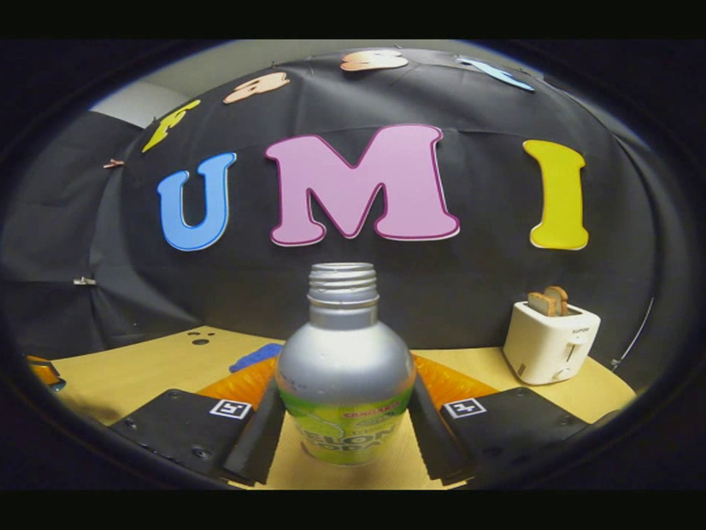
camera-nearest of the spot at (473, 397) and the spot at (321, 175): the spot at (473, 397)
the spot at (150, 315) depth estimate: 0.480 meters
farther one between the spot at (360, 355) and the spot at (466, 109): the spot at (466, 109)
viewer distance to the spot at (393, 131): 0.372 meters
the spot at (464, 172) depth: 0.360 meters
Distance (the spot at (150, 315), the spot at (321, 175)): 0.650 meters
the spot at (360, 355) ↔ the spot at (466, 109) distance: 0.519 meters
